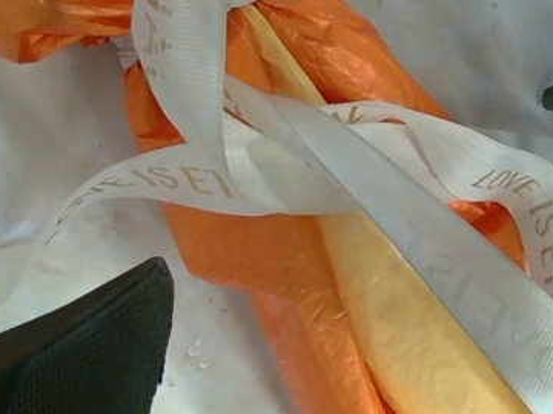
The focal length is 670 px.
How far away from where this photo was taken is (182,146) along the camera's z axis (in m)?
0.15

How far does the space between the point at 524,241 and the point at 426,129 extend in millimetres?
59

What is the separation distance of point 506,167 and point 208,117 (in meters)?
0.11

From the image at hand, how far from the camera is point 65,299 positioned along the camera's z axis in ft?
0.74

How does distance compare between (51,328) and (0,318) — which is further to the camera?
(0,318)

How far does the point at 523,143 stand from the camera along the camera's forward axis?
0.923 ft

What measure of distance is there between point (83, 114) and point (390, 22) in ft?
0.38

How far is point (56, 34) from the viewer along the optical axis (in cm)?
16.4

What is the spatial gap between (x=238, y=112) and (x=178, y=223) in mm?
51

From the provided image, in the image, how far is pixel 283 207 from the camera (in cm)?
16.8

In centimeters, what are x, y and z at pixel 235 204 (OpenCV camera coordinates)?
(-0.9, -0.1, 16.7)

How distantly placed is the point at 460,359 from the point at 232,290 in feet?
0.31

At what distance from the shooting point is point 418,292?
18.1 centimetres

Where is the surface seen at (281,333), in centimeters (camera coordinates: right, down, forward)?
(0.2, 3.6, 19.4)

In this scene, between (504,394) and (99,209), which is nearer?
(504,394)

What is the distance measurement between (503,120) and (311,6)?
0.12 meters

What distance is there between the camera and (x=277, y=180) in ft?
0.54

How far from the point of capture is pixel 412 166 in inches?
7.63

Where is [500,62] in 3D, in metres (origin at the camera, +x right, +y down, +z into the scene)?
(0.094, -0.061, 0.268)

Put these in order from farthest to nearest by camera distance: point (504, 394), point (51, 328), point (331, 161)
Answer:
point (504, 394)
point (331, 161)
point (51, 328)

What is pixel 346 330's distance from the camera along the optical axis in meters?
0.18

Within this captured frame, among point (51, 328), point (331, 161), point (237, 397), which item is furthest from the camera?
point (237, 397)

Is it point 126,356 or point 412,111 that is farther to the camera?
point 412,111
